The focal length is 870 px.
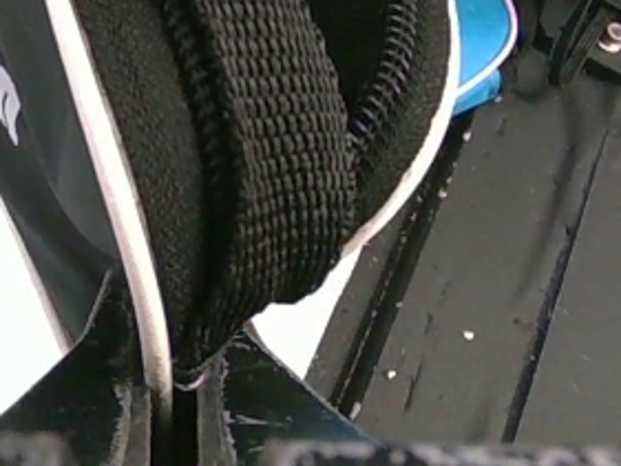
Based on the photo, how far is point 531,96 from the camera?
408 mm

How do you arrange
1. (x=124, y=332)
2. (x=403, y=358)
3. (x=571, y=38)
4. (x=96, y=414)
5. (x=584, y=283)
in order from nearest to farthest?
(x=96, y=414) < (x=124, y=332) < (x=403, y=358) < (x=584, y=283) < (x=571, y=38)

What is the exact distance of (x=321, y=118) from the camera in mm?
100

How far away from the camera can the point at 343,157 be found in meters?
0.102

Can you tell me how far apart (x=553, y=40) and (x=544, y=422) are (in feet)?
0.586

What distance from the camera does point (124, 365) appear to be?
0.099 metres

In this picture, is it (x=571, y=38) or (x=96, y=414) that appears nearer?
(x=96, y=414)

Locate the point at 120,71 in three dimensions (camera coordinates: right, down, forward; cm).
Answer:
(-2.1, -1.8, 9.4)

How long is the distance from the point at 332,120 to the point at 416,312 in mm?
261

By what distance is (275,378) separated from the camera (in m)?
0.097

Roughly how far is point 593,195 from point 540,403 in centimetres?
10.0

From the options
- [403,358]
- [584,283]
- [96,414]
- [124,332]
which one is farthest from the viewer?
[584,283]

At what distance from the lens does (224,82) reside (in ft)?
0.312

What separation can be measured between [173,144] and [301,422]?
34 mm

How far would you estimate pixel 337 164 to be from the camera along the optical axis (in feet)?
0.331

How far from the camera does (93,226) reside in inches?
4.29

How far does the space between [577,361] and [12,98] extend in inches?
11.56

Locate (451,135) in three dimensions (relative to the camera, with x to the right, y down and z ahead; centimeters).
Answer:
(6.1, -4.3, 39.0)

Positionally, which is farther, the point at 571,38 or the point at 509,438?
the point at 571,38

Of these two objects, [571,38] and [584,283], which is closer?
[584,283]

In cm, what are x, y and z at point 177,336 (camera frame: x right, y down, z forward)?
(-1.5, 1.2, 9.8)

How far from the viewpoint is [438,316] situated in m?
0.356

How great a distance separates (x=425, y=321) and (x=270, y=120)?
0.875 ft
